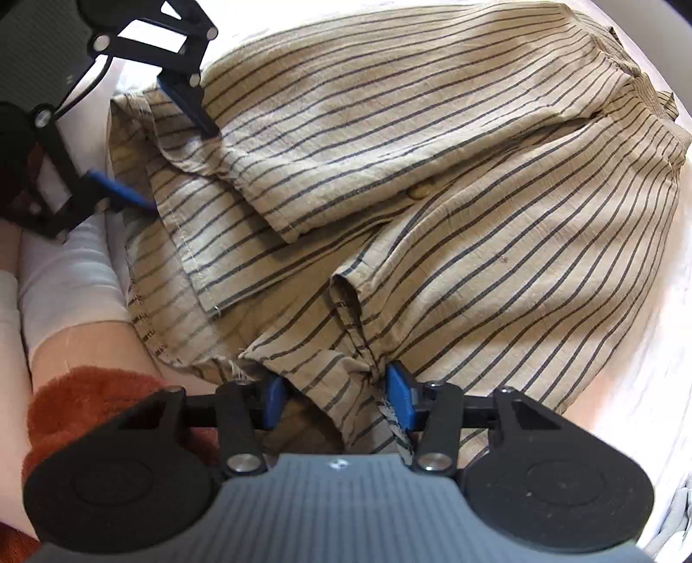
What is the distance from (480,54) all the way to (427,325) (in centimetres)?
20.3

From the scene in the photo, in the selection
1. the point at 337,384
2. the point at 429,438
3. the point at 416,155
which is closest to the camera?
the point at 429,438

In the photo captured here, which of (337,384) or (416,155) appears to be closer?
(337,384)

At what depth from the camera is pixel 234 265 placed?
143mm

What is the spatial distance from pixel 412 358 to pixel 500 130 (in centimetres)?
13.7

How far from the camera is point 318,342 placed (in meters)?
0.132

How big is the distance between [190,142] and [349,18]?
0.146 metres

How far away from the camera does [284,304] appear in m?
0.138

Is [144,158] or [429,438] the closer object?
[429,438]

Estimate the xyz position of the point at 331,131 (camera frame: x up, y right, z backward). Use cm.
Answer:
(8.3, -0.5, -15.0)

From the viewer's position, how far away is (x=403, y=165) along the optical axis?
0.479ft

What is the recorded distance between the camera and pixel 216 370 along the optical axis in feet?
0.438

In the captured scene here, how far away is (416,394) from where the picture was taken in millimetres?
92

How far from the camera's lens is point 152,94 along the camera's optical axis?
15.8cm

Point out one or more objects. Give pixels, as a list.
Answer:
- white sheet (626, 346)

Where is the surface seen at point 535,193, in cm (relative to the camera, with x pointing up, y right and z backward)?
(5.6, 10.9, -15.0)

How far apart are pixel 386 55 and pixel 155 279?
19.1 cm

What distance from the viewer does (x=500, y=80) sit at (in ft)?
0.551
